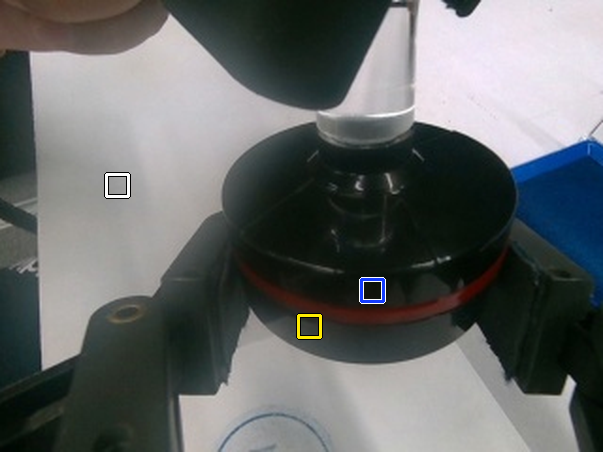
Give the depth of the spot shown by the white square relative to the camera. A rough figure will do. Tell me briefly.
Roughly 226 millimeters.
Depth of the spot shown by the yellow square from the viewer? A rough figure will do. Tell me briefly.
I'd say 76 millimeters.
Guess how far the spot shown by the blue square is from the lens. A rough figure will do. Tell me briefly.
68 millimeters.
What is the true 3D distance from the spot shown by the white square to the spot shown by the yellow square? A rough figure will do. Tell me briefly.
roughly 185 millimeters
